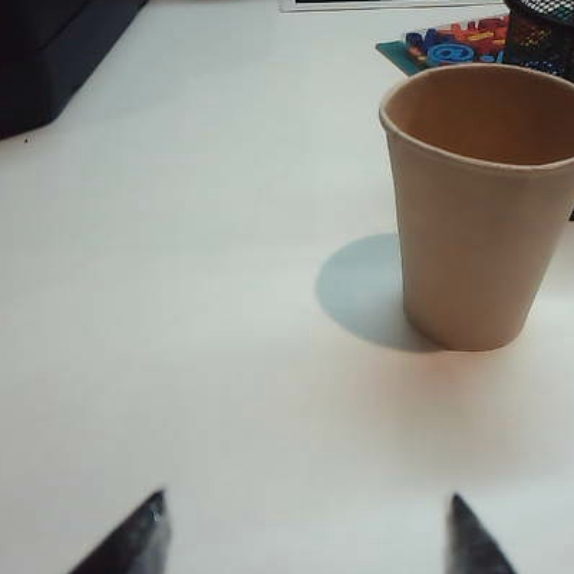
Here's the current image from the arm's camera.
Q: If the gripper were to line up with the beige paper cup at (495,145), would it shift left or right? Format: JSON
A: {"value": "right"}
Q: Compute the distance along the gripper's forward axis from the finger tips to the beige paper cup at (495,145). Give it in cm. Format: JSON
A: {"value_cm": 18.7}
